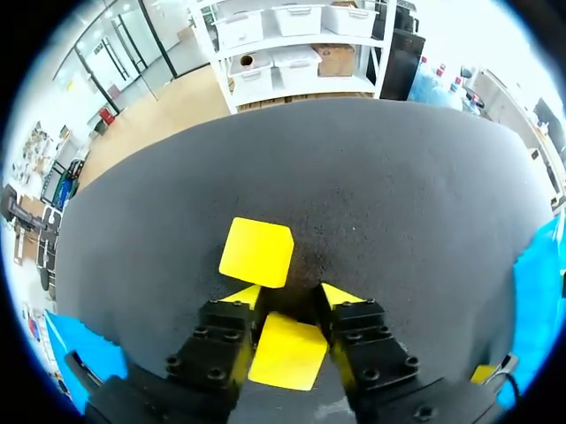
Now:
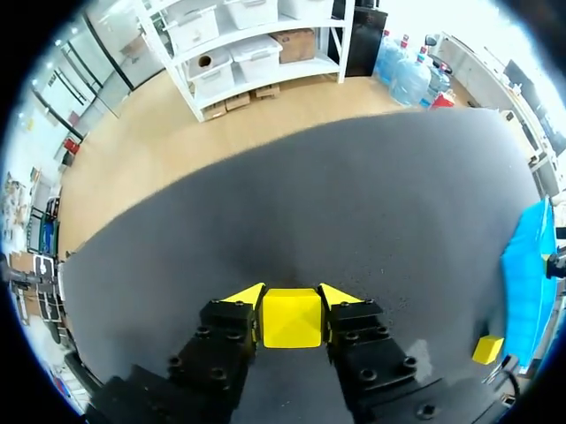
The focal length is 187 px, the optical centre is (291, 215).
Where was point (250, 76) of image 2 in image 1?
[288, 83]
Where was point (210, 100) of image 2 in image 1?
[246, 99]
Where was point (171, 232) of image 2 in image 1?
[166, 166]
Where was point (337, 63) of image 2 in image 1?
[373, 83]
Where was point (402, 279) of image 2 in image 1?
[384, 249]
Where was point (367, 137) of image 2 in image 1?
[364, 111]
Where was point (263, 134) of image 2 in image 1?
hidden
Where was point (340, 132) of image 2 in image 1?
[337, 105]
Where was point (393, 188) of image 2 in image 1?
[383, 154]
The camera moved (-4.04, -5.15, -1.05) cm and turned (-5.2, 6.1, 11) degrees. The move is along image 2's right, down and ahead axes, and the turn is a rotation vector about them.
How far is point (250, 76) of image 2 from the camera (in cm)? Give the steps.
Match in image 1: (288, 83)
Lens distortion: too large to triangulate
Depth: about 93.6 cm
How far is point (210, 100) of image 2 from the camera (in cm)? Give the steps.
Match in image 1: (246, 99)
Lens distortion: too large to triangulate
Depth: about 98.0 cm
